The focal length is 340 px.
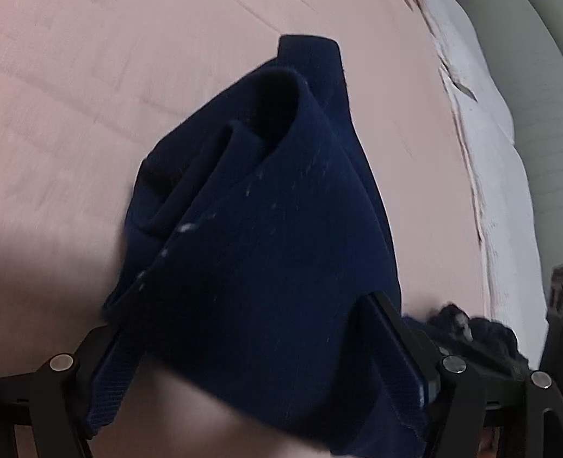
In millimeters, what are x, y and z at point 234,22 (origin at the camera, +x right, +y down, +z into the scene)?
(-25, -117, 163)

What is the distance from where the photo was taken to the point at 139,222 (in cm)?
10.2

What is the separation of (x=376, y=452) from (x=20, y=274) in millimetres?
197

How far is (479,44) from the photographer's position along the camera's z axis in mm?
869

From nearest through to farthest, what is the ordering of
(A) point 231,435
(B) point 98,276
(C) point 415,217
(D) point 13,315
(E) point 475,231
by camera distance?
(D) point 13,315 → (B) point 98,276 → (A) point 231,435 → (C) point 415,217 → (E) point 475,231

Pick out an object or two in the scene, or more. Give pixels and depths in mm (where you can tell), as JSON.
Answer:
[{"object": "navy blue garment", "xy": [254, 225]}, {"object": "pink bed sheet", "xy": [16, 77], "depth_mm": 79}]

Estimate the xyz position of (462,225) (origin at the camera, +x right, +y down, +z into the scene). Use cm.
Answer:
(25.7, -0.1, 42.2)

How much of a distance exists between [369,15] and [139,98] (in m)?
0.340

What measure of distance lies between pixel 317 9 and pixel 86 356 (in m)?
0.288

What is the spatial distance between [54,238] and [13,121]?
42 mm

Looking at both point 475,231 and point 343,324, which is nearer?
point 343,324

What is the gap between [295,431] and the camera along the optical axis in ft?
0.441

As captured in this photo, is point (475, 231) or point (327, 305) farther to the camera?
point (475, 231)

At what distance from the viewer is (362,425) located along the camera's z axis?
5.19 inches

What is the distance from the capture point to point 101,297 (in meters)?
0.096

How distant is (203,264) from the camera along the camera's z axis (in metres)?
0.085

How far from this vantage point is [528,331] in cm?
51.9

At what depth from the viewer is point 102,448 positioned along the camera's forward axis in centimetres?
8.3
